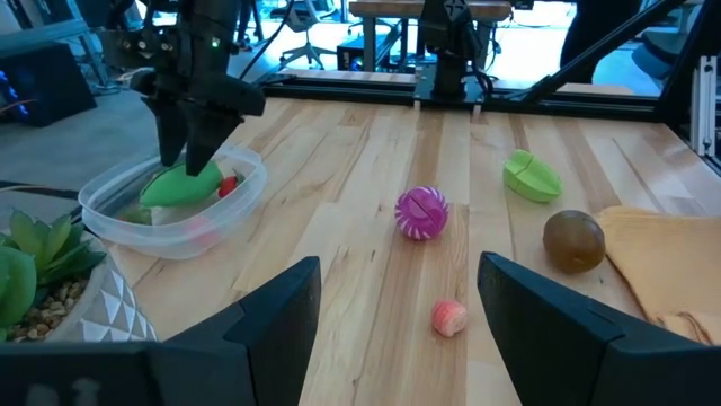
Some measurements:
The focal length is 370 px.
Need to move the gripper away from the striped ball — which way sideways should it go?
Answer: Left
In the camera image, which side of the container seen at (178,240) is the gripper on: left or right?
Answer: Right
